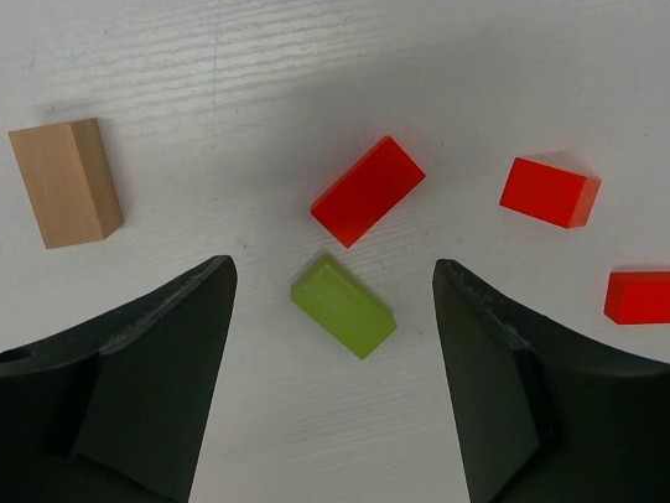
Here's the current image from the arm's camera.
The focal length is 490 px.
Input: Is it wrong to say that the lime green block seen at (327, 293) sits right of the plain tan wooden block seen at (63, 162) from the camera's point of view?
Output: no
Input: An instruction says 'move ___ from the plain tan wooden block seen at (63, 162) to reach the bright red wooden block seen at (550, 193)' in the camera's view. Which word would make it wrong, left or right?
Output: left
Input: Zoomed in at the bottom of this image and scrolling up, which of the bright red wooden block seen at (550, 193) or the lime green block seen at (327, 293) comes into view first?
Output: the lime green block
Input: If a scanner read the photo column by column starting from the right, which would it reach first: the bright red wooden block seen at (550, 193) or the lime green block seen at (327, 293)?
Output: the bright red wooden block
